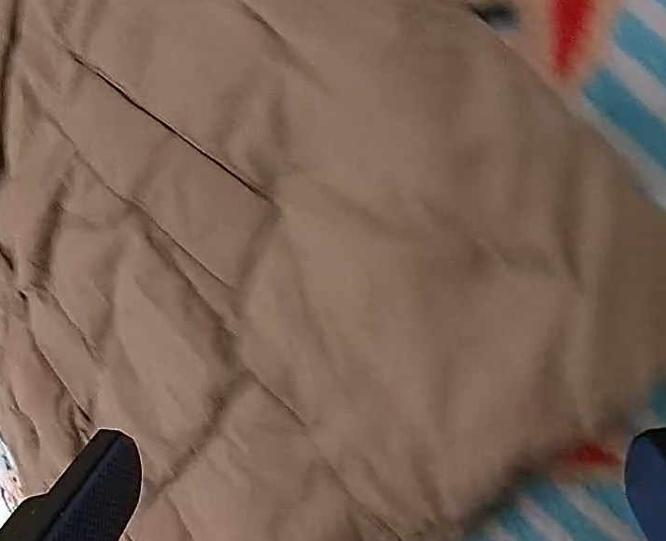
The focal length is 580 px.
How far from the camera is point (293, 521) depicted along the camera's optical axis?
17.8cm

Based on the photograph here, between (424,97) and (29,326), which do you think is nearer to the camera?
(424,97)

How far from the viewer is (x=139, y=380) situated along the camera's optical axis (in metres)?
0.226

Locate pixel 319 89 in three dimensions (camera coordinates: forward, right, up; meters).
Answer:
(0.133, -0.004, 0.043)

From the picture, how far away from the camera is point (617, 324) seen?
0.096 meters

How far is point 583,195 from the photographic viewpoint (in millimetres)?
97

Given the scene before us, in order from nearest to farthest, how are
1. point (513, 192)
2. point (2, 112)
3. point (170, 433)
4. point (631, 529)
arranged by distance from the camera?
point (513, 192), point (631, 529), point (170, 433), point (2, 112)

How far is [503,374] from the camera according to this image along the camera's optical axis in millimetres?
115

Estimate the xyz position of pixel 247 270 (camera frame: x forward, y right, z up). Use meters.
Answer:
(0.171, -0.026, 0.000)

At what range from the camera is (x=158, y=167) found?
0.185 m

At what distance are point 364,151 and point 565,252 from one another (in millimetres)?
51

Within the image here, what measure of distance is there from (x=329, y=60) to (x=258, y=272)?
0.067m

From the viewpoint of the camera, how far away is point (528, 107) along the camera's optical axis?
0.101 m

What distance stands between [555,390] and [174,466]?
0.556 ft

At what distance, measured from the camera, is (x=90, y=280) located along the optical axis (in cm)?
23.4

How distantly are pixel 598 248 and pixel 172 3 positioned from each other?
14.7cm

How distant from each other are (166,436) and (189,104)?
0.130 metres

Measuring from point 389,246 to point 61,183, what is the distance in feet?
0.571

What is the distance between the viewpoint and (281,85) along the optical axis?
0.144m

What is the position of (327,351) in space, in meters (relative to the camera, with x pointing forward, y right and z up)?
(0.152, -0.002, -0.022)

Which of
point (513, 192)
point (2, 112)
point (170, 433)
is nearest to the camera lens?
point (513, 192)

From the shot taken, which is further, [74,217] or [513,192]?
[74,217]

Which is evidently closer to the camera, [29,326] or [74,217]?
[74,217]
